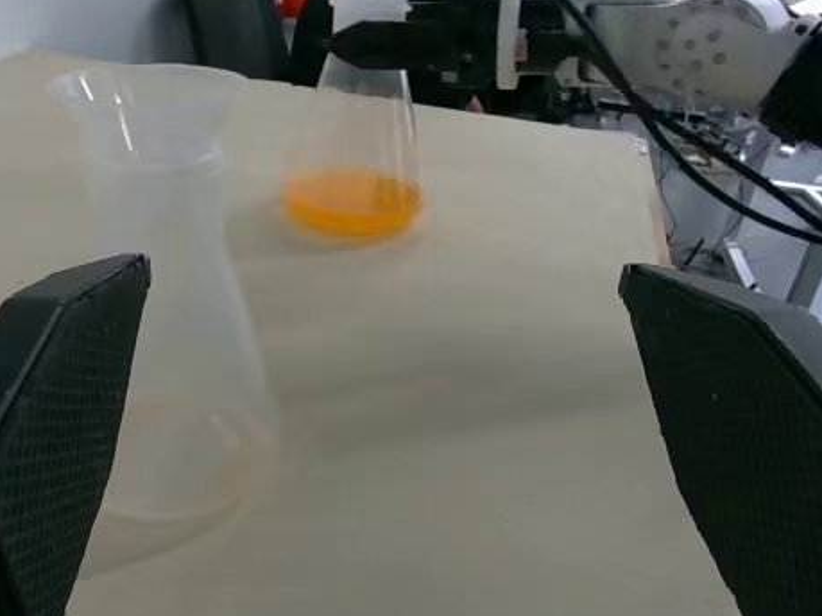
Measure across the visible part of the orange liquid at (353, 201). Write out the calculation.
Actual size ≈ 4.1 cm
Edge pixels: (353, 172), (353, 237)
Apparent size = 237 − 172 = 65 px
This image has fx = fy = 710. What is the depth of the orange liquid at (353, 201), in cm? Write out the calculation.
Depth = focal length × actual size / apparent size = 710 × 4.1 / 65 = 44.8 cm
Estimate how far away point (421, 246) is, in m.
0.455
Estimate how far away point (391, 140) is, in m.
0.410
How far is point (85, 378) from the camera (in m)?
0.076
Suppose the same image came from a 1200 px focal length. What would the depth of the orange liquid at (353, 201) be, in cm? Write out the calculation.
Depth = focal length × actual size / apparent size = 1200 × 4.1 / 65 = 75.7 cm
